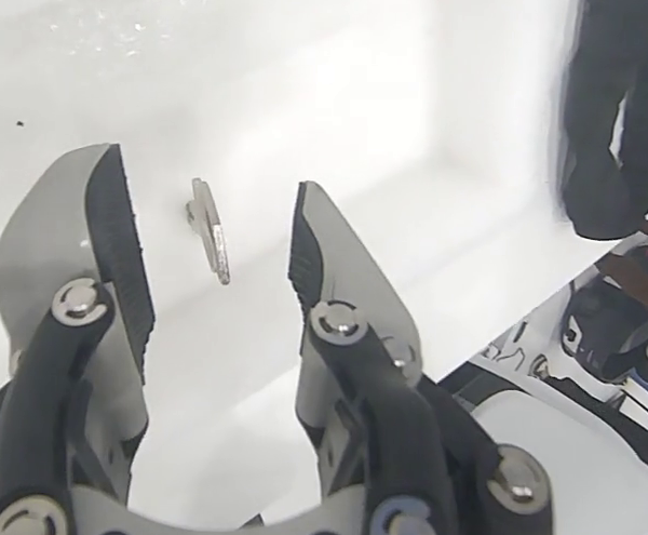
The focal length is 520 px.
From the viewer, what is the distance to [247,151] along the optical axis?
0.163 meters

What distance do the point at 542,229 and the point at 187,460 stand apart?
0.266 m

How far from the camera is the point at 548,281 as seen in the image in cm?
42.8

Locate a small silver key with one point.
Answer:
[211,231]

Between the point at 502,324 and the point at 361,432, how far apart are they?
1.235ft

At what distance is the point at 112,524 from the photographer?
0.208 ft

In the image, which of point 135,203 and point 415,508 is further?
point 135,203

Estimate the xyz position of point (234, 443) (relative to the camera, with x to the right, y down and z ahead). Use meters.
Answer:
(-0.052, 0.103, 0.315)

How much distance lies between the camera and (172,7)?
122 mm

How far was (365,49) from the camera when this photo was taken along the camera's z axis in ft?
0.554

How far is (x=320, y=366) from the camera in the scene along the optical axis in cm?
8.8

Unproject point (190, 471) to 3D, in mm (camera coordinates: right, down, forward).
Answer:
(-76, 117, 306)

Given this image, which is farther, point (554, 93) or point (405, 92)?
point (554, 93)

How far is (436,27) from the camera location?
0.182m

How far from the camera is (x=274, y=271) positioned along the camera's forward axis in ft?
0.642

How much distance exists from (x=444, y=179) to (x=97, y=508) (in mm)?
193

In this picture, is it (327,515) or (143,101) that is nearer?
(327,515)

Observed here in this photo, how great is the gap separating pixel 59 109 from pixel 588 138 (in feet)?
0.932
